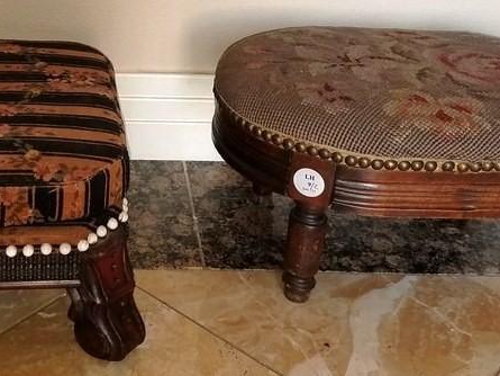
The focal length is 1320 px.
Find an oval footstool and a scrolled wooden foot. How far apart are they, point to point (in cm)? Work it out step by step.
Oval footstool: at (415, 135), depth ~ 114.8 cm
Scrolled wooden foot: at (107, 303), depth ~ 117.2 cm
Gap in the image plane ~ 30.7 cm
Depth gap = 117.2 - 114.8 = 2.4 cm
Straight-line distance = sqrt(gap in the image plane**2 + depth gap**2) = sqrt(30.7**2 + 2.4**2) = 30.8 cm
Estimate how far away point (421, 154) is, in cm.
114.5
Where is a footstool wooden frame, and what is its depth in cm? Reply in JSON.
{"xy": [405, 184], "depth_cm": 117.4}
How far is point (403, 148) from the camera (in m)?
1.15
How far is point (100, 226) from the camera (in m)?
1.14
